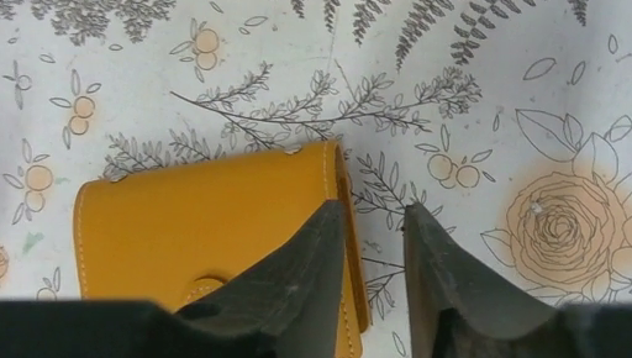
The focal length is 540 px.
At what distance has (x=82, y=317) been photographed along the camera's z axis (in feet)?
0.117

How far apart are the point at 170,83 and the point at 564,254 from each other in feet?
0.539

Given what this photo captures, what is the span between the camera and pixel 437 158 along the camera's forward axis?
0.191m

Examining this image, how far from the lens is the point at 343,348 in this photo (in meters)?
0.186

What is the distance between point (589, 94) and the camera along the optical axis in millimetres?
176

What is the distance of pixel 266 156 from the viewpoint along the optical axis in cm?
19.3

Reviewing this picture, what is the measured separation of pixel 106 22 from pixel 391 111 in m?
0.126

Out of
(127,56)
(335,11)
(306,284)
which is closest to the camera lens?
(306,284)

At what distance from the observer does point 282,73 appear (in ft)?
0.680

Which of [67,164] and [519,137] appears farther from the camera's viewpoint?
[67,164]

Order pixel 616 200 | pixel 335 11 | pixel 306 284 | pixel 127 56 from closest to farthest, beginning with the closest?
pixel 306 284, pixel 616 200, pixel 335 11, pixel 127 56

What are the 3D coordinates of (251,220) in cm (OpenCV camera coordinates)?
(-2.2, 1.4, 18.8)

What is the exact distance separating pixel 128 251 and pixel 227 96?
6.8 cm

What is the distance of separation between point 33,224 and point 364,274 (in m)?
0.144

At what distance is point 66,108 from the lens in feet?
0.770

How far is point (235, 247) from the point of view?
0.190 metres

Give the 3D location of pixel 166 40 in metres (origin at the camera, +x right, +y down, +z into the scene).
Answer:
(-0.060, -0.056, 0.221)

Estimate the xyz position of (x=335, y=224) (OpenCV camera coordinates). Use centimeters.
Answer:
(0.5, 1.0, 12.5)

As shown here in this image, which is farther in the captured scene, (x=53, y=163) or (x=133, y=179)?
(x=53, y=163)

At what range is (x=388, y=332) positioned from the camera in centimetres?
19.9

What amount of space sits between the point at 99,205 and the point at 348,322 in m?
0.101

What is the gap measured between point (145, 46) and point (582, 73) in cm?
17.0

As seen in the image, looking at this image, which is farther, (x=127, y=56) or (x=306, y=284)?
(x=127, y=56)
